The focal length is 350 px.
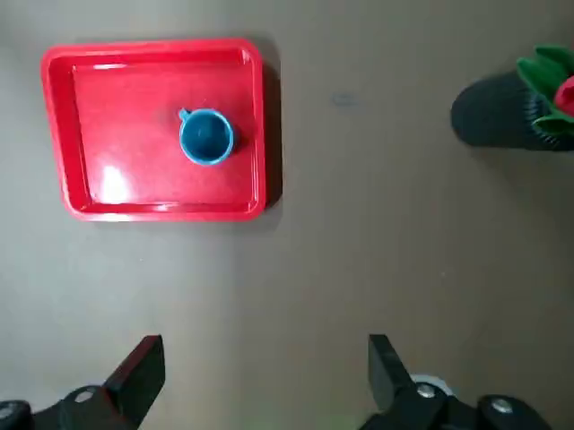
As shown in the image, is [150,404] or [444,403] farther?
[150,404]

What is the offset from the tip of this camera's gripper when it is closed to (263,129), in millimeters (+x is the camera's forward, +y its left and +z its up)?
(355, 28, 183)

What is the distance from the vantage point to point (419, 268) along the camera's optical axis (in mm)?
573

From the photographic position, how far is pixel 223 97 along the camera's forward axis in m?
0.531

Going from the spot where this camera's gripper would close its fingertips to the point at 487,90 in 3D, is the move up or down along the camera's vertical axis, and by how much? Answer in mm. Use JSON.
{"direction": "up", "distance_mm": 209}

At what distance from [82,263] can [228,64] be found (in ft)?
1.396

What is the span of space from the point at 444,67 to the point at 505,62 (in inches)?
3.35

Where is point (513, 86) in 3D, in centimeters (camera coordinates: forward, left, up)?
(35.4, -23.1, 13.4)

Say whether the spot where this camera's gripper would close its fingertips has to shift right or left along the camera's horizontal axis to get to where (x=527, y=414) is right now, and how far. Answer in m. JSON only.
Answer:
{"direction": "right", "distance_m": 0.069}

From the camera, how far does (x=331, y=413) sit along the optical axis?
2.120ft

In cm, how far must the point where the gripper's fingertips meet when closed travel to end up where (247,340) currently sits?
50.2

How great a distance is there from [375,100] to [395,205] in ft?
0.540

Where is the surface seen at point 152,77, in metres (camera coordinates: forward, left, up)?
(0.531, 0.210, 0.214)

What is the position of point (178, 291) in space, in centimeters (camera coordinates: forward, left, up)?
(61.1, 19.3, -13.2)

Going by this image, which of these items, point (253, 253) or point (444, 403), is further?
point (253, 253)

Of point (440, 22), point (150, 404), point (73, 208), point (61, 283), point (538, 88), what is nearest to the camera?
point (150, 404)

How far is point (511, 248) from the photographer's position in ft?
1.821

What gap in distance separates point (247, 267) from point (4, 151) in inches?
17.62

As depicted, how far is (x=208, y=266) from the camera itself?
23.50 inches

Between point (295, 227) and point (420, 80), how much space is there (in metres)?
0.292

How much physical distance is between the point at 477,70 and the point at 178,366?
2.308ft

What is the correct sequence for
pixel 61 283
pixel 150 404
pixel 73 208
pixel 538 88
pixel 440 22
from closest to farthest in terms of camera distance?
1. pixel 150 404
2. pixel 538 88
3. pixel 440 22
4. pixel 73 208
5. pixel 61 283

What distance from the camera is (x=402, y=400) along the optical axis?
0.093 metres

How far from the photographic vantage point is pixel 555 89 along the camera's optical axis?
277 millimetres

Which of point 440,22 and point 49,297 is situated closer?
point 440,22

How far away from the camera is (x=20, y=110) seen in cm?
55.8

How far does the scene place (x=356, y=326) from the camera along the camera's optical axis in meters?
0.604
